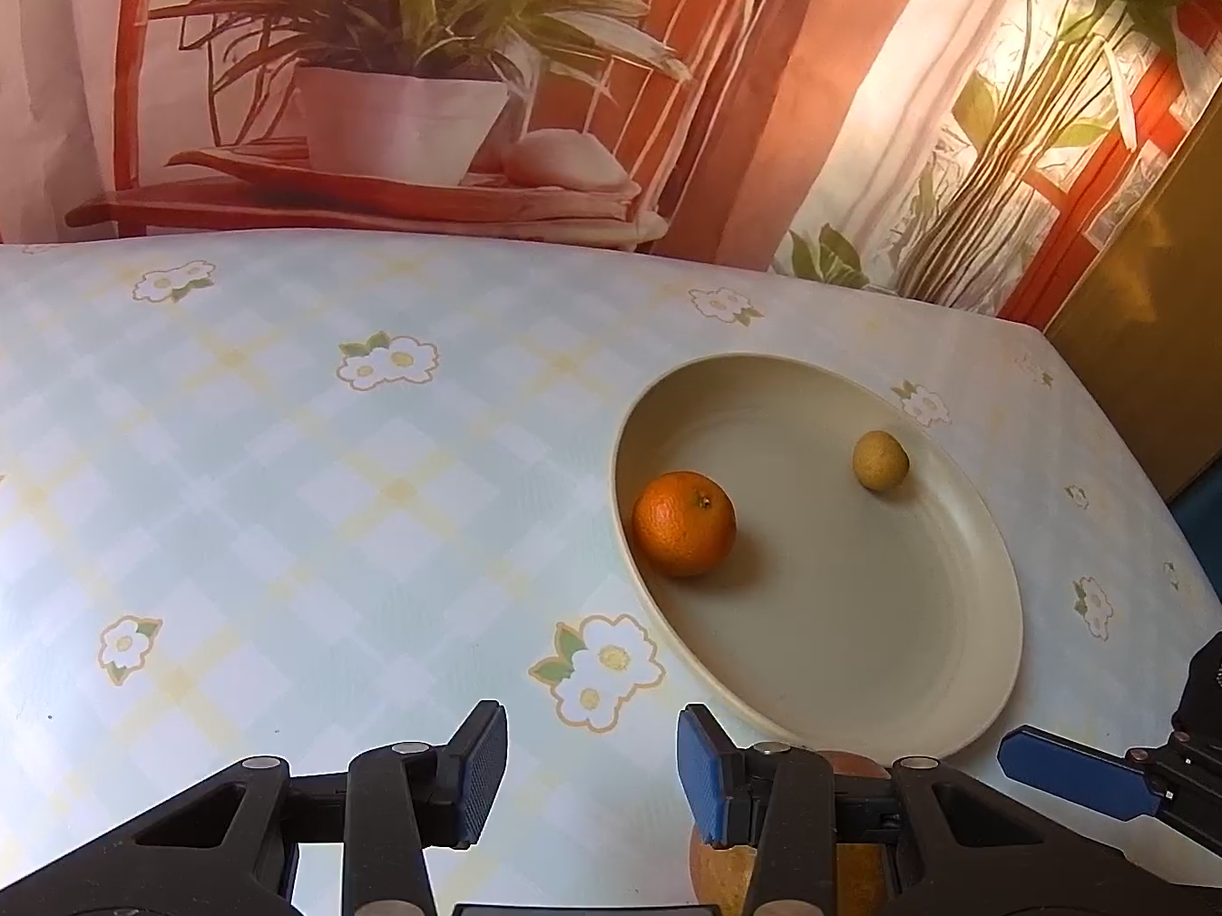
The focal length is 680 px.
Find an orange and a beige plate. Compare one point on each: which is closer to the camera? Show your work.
Orange: pixel (684, 522), depth: about 23.0 cm
Beige plate: pixel (861, 621), depth: about 26.3 cm
Comparison: 23.0 < 26.3
Answer: orange
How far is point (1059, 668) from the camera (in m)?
0.285
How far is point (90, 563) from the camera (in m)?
0.197
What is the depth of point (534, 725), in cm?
21.2
